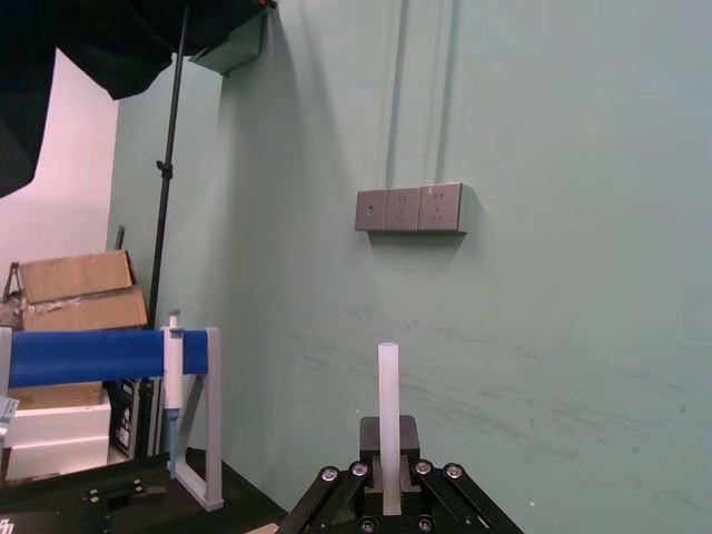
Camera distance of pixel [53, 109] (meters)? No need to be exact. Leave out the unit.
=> 2.18
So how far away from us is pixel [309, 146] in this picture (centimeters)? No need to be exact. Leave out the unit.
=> 113
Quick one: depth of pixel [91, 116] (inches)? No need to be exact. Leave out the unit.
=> 90
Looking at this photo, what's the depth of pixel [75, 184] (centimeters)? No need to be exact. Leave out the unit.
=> 227
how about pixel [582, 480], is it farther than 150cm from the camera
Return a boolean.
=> false
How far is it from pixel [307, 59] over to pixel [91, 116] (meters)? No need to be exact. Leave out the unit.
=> 1.73
